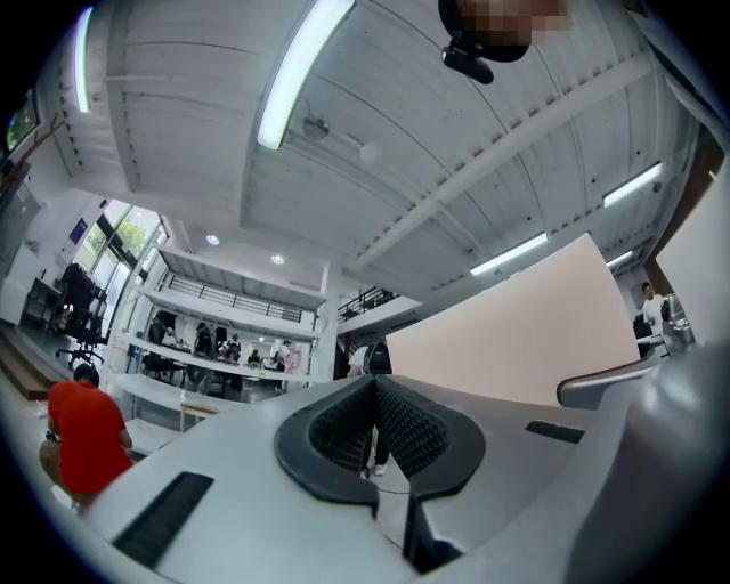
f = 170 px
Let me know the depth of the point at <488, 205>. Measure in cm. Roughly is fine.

183 centimeters.

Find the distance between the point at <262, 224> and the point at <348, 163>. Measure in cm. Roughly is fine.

155 centimeters.

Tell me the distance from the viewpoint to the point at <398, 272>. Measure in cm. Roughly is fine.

332 centimeters.

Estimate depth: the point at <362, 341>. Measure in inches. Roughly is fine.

234 inches.

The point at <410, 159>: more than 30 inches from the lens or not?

Yes.

